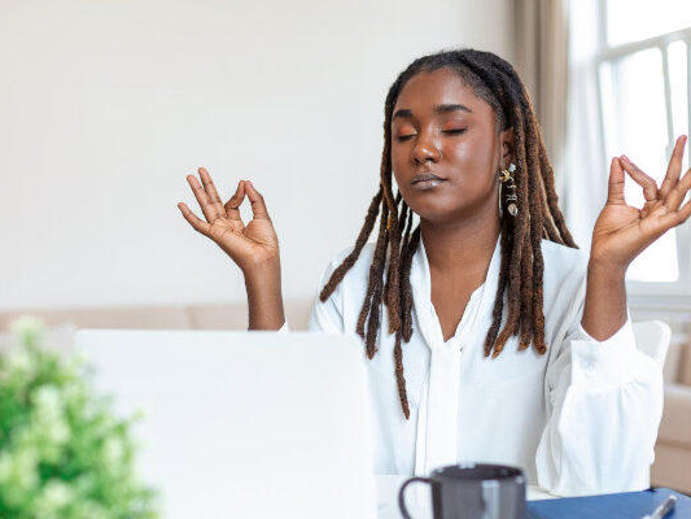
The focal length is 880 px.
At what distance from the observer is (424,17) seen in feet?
17.0

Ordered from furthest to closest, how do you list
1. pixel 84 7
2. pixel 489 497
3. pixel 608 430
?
pixel 84 7, pixel 608 430, pixel 489 497

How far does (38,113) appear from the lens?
3857mm

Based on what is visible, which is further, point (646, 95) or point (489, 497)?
point (646, 95)

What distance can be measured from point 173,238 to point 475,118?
9.81 feet

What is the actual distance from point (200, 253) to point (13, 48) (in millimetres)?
1247

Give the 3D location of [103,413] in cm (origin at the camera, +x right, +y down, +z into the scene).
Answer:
(-11, 7, 40)

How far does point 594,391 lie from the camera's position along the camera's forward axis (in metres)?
1.17

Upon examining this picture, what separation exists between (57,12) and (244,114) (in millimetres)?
1010

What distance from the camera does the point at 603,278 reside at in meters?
1.14

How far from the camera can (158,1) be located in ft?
13.9

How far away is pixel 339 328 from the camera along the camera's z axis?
5.13 ft

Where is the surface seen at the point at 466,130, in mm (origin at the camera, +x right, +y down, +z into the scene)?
(197, -211, 1439)

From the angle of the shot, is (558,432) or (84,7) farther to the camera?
(84,7)

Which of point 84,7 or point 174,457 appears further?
point 84,7

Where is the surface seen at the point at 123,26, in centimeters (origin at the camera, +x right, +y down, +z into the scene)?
(-103, -108, 412)

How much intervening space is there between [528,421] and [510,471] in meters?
0.71

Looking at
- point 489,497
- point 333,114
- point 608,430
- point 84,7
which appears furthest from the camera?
point 333,114

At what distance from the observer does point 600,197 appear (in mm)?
5192

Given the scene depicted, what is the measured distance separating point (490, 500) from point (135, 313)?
3.43 metres

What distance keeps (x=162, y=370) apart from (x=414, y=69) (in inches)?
40.1

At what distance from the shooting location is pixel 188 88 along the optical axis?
4.32 metres

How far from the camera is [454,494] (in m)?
0.63
